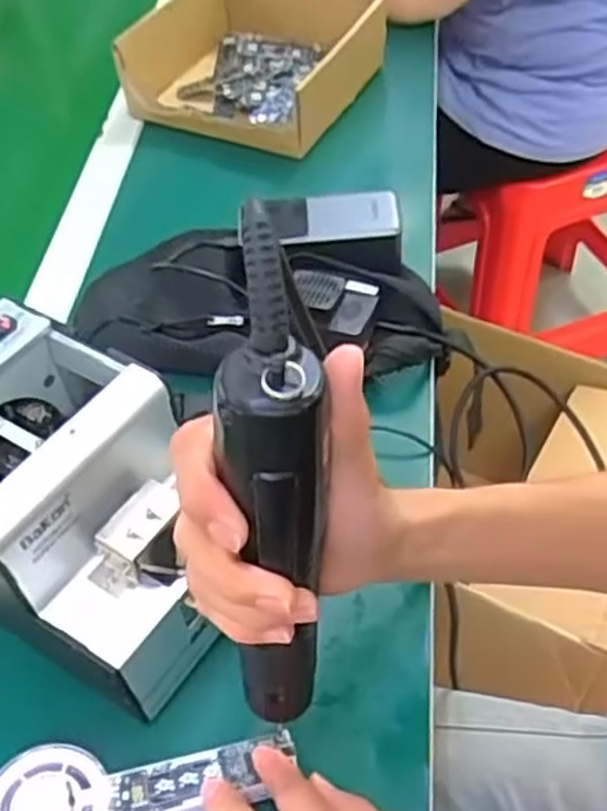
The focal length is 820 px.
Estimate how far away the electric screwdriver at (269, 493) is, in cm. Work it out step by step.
Edge pixels: (262, 203), (262, 722)
Real size parallel to the image plane ≈ 19.3 cm
Size in the image = 722 - 203 = 519 px
Distance from the camera = focal length * real size / size in the image = 820 * 19.3 / 519 = 30.5 cm
